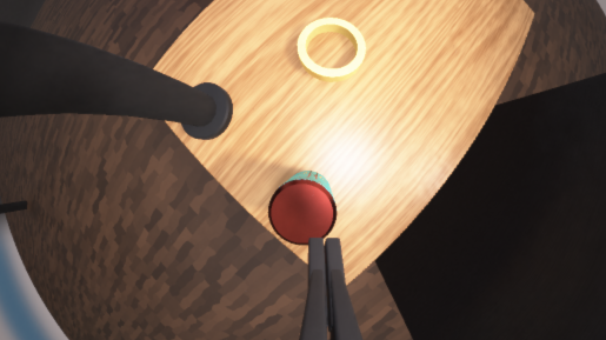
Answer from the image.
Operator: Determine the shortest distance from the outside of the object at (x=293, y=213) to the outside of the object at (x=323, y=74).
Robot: 13.3 cm
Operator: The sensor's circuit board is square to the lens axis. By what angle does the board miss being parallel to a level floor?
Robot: 6°
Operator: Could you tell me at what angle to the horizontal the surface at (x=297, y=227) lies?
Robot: 0°
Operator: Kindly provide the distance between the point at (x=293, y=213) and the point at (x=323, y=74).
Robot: 19.5 cm
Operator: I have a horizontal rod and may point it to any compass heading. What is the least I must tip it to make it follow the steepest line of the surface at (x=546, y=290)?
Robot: 90°
